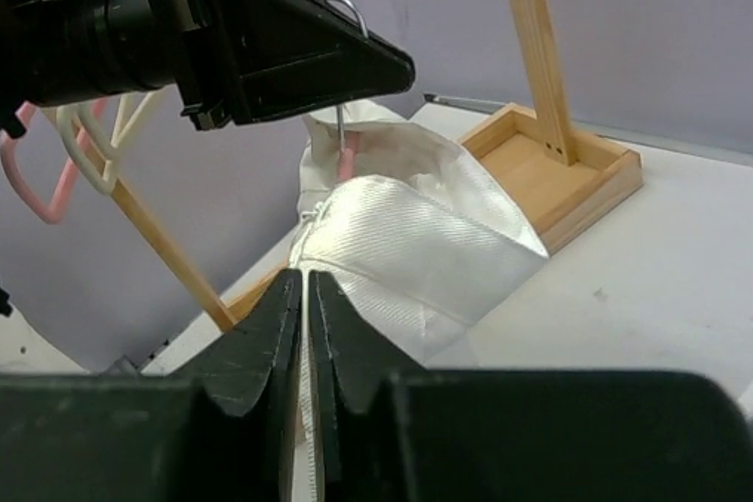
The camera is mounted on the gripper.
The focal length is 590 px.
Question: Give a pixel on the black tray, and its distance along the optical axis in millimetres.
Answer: not in frame

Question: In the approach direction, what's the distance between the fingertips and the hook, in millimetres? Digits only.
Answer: 152

